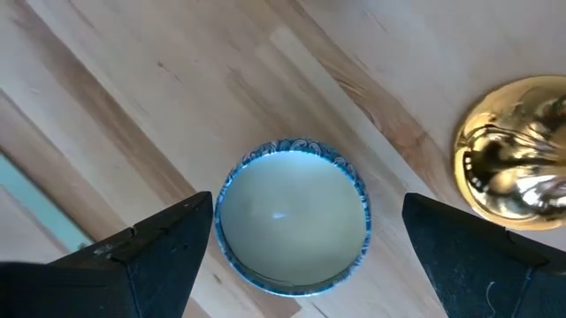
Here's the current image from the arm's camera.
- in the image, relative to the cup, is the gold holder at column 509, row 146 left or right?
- right
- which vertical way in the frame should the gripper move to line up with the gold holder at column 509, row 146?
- up
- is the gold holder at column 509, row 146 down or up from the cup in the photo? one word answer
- up
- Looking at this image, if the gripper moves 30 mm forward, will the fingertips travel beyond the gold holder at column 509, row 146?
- yes
